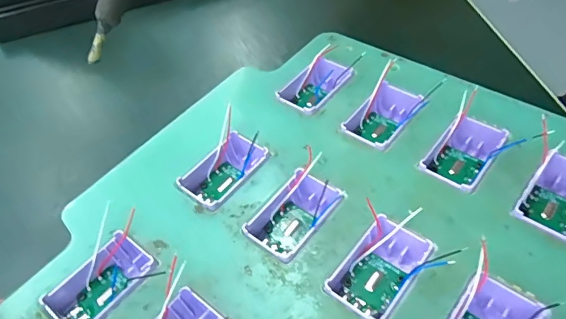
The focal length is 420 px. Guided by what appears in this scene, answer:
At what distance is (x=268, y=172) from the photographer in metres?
0.150

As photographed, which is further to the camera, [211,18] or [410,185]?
[211,18]

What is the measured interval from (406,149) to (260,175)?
53mm

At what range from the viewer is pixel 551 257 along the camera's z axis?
0.398 feet

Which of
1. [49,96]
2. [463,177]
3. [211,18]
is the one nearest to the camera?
[463,177]

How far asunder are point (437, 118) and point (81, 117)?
0.219 m

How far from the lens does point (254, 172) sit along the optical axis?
0.493 ft

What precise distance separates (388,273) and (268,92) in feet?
0.293

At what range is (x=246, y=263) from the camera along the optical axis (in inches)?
5.01

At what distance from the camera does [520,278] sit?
0.118m

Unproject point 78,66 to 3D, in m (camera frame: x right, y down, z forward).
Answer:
(-0.137, -0.062, 0.285)

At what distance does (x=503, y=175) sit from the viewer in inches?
5.49

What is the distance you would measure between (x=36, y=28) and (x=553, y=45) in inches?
66.87

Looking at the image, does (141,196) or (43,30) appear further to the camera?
(43,30)

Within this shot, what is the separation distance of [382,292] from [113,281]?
8.6 centimetres

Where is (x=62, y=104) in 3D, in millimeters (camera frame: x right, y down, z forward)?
(-141, -35, 270)

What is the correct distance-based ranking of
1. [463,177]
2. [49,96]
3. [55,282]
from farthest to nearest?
[49,96] > [463,177] > [55,282]

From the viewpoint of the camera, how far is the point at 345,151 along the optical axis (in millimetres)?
154

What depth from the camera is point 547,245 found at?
4.87 inches

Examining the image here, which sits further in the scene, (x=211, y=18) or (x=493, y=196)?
(x=211, y=18)

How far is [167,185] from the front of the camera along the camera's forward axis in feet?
0.489

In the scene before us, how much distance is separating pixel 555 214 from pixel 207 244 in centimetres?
11.4

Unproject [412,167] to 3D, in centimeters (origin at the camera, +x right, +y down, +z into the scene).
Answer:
(4.5, 0.3, 14.7)
